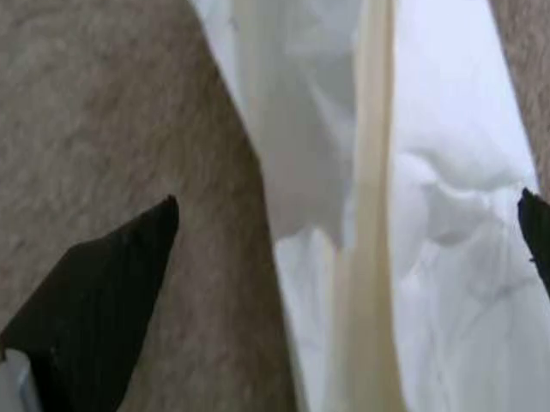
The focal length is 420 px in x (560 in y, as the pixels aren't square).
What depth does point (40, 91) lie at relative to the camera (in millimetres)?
110

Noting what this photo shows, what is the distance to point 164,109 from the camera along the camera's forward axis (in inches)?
4.62

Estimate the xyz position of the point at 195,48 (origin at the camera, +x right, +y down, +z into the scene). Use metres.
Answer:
(-0.022, -0.033, 0.121)

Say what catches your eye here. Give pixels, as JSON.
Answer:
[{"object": "white paper", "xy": [395, 249]}]

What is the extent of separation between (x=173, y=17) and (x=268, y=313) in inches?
2.69

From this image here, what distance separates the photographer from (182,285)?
117mm

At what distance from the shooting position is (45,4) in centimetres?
11.2

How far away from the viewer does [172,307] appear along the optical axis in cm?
11.6

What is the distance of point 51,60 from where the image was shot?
111mm

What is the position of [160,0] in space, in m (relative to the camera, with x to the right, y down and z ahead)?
(-0.031, -0.043, 0.119)

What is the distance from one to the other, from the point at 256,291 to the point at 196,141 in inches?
1.44

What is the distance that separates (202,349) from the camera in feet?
0.382

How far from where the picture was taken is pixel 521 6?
5.96 inches
